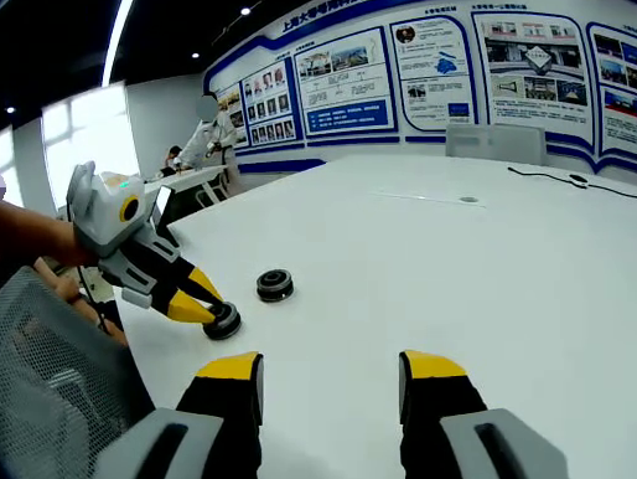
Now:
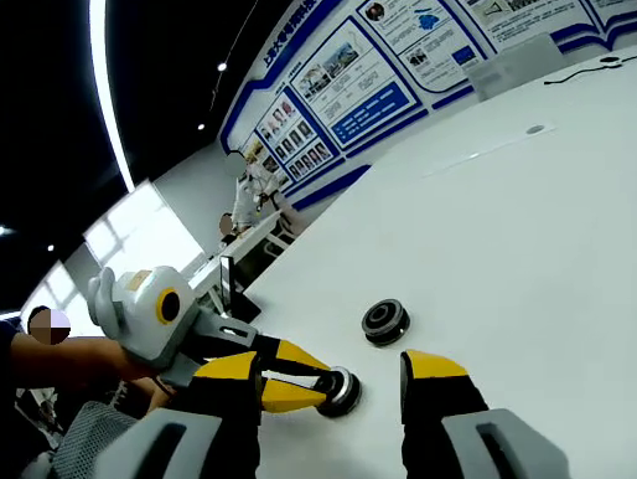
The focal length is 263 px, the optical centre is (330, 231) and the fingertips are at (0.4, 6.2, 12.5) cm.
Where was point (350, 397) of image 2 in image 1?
[230, 326]
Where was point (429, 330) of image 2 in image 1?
[306, 304]
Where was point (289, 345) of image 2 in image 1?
[200, 273]
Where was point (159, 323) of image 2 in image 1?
[118, 219]
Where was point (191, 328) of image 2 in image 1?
[133, 233]
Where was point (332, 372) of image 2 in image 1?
[224, 305]
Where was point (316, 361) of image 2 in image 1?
[215, 292]
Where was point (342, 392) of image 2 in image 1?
[226, 321]
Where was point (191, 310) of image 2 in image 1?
[139, 219]
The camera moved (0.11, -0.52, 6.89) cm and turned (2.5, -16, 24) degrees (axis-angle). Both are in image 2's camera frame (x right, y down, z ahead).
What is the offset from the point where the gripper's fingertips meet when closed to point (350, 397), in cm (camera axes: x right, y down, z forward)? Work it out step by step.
Match in image 1: (230, 326)
Lens distortion: too large to triangulate
Estimated depth ≈ 16.7 cm
Right of the camera ≈ 1.4 cm
Down from the camera ≈ 12.3 cm
From the fingertips = (right, down, depth) − fingertips = (1.4, 12.3, 16.7) − (0.4, 6.2, 12.5) = (1.0, 6.1, 4.2) cm
If I closed now, would that point be between the fingertips? no
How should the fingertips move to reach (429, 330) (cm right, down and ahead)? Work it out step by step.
Match in image 1: (306, 304)
Lens distortion: too large to triangulate
Estimated depth ≈ 19.4 cm
Right of the camera ≈ 8.1 cm
Down from the camera ≈ 8.2 cm
From the fingertips = (right, down, depth) − fingertips = (8.1, 8.2, 19.4) − (0.4, 6.2, 12.5) = (7.7, 2.0, 6.9) cm
If I closed now, would that point be between the fingertips? no
